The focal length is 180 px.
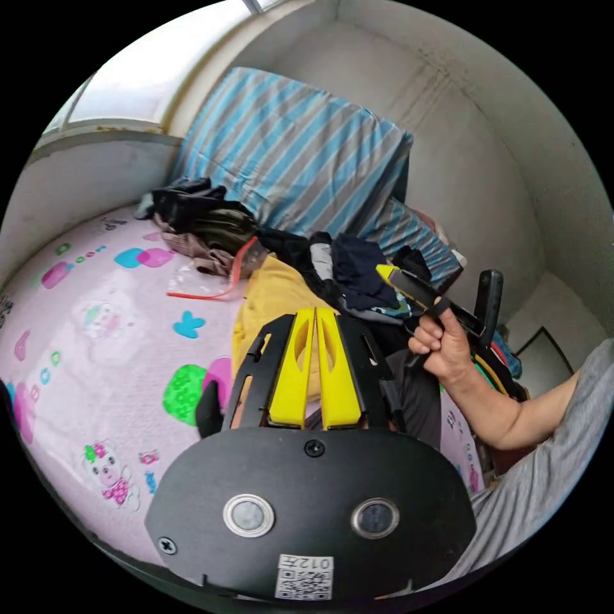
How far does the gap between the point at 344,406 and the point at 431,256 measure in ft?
6.715

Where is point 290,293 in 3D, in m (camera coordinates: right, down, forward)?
(-0.095, -0.097, 0.869)

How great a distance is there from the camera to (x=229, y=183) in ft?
3.420

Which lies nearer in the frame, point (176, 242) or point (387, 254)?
point (176, 242)

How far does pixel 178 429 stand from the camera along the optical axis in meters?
0.333

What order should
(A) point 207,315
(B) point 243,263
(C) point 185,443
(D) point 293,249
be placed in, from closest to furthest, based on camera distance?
(C) point 185,443
(A) point 207,315
(B) point 243,263
(D) point 293,249

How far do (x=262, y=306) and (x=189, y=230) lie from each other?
0.595 meters

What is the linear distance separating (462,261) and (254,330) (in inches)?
89.15

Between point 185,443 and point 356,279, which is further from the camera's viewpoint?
point 356,279

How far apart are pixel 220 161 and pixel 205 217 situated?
2.191ft

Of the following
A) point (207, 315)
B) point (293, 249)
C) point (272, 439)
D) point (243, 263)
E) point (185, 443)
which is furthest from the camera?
point (293, 249)

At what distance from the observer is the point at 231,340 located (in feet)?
2.040

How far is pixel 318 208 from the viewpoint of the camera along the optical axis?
116.5 cm

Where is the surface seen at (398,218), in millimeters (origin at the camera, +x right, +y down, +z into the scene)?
(781, -839, 1354)

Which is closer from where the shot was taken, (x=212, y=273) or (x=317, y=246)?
(x=212, y=273)

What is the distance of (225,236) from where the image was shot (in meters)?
0.838

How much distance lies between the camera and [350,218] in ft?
4.016

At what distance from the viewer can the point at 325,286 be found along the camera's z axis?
3.449 ft

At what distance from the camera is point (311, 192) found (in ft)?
3.574

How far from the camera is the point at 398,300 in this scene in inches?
41.73

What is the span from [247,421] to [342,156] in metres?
1.459

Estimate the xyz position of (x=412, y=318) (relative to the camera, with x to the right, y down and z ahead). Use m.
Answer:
(0.648, 0.032, 1.027)

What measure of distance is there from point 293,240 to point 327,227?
0.275 meters
